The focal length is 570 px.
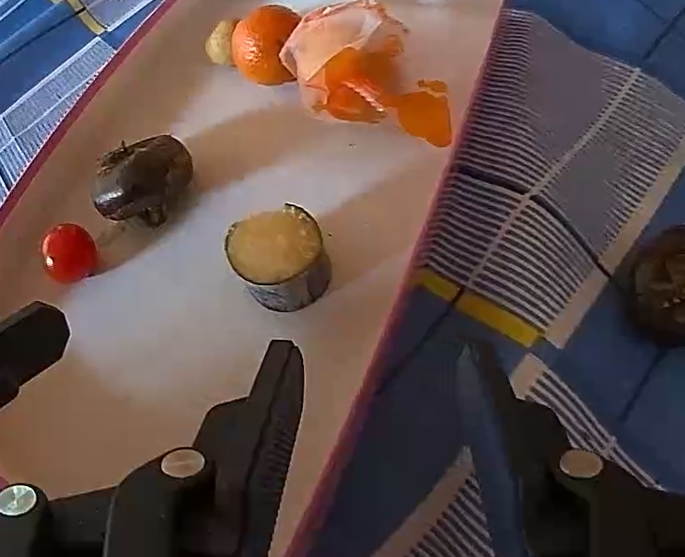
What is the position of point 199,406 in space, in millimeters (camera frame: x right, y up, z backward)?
(-52, -48, -200)

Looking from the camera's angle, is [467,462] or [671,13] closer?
[467,462]

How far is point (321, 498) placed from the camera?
0.154m

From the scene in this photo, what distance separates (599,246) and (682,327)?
0.160 feet

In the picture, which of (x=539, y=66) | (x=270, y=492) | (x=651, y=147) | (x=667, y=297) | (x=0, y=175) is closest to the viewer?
(x=270, y=492)

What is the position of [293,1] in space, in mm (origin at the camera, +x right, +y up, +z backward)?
(-31, 162, -304)

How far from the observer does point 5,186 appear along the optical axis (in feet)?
0.925

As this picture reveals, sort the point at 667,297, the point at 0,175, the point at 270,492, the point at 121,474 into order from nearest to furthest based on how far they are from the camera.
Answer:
the point at 270,492 → the point at 667,297 → the point at 121,474 → the point at 0,175

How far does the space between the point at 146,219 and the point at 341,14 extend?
4.83 inches

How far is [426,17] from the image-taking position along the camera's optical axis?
27.2 cm

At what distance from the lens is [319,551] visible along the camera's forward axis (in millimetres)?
170

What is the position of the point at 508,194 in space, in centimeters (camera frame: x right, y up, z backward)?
(6.4, 3.1, -20.8)

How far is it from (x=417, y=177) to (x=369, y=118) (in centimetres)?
3.1

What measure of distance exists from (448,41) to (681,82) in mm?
121

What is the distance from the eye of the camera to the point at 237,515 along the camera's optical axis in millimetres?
76

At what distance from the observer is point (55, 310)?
143 mm

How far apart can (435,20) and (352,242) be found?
0.137 meters

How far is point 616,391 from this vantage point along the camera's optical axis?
7.05 inches

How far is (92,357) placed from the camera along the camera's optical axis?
0.218m

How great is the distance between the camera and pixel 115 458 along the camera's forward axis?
19.6 cm

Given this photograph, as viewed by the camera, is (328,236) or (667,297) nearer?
(667,297)

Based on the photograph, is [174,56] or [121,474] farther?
[174,56]

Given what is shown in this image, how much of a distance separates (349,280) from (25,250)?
0.162 m
